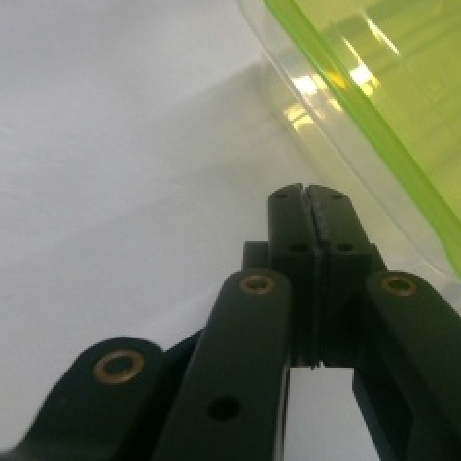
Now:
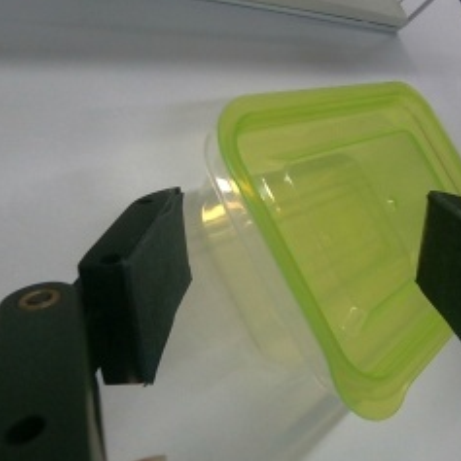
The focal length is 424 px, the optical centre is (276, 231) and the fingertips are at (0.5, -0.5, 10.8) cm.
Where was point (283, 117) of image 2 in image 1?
out of view
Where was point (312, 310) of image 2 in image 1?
[419, 186]
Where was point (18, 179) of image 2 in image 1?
[61, 92]
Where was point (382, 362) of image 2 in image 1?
out of view
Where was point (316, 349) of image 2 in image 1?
[428, 230]
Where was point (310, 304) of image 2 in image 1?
[416, 179]
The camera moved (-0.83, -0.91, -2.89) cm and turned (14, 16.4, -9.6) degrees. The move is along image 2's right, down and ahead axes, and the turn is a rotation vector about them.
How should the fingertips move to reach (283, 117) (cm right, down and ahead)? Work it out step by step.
Match in image 1: out of view, so can't triangulate
Depth ~ 16.1 cm
Right of the camera = (x - centre x) * depth / focal length = (283 - 276) * 16.1 / 424 = 0.3 cm
Down from the camera = (y - centre y) * depth / focal length = (117 - 231) * 16.1 / 424 = -4.3 cm
Offset = (right, down, depth) - fingertips = (0.3, -4.3, 16.1) - (0.5, -0.5, 10.8) = (-0.2, -3.8, 5.3) cm
Is that point where the fingertips would close? no
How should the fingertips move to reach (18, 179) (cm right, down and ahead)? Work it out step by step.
Match in image 1: (61, 92)
Lens distortion: small
Corrected for the turn = (61, 92) rotated by (-14, -16.4, 9.6) degrees = (-77, 135)
Disparity in x = -77 - 18 = -95 px
Pixels from centre = -77 - 276 = -353 px
Depth = (focal length * move right - pixels from centre * move ahead) / disparity = (424 * (-0.83) - (-353) * (-2.89)) / (-95) = (-351.92 - 1020.17) / (-95) = -1372.09 / (-95) = 14.4 cm
Right of the camera = (x - centre x) * depth / focal length = (18 - 276) * 14.4 / 424 = -8.8 cm
Down from the camera = (y - centre y) * depth / focal length = (179 - 231) * 14.4 / 424 = -1.8 cm
Offset = (right, down, depth) - fingertips = (-8.8, -1.8, 14.4) - (0.5, -0.5, 10.8) = (-9.3, -1.3, 3.6) cm
Is that point where the fingertips would close? no
